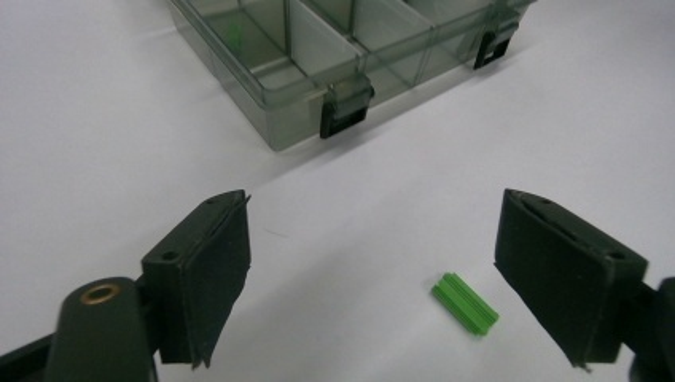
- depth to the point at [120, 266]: 13.8cm.
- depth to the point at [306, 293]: 13.9cm.
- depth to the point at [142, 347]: 4.8cm.
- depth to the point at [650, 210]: 17.6cm.
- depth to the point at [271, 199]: 16.1cm.
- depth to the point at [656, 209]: 17.7cm.
